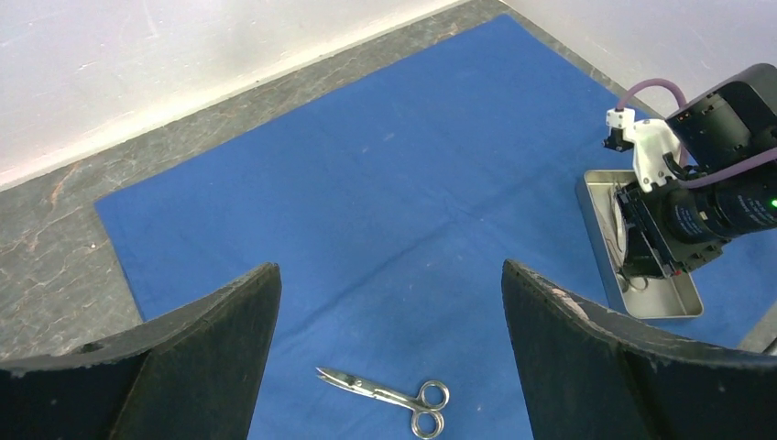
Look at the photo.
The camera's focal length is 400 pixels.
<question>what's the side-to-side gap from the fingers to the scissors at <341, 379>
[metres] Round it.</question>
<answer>Roughly 0.05 m to the left for the scissors at <341, 379>.</answer>
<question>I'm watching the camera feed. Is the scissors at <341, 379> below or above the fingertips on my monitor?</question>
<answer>The scissors at <341, 379> appears below the fingertips in the camera image.</answer>
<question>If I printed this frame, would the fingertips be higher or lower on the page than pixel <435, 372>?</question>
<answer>The fingertips are higher in the frame.</answer>
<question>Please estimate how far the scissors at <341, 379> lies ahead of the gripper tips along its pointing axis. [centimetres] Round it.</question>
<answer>Roughly 5 cm.</answer>
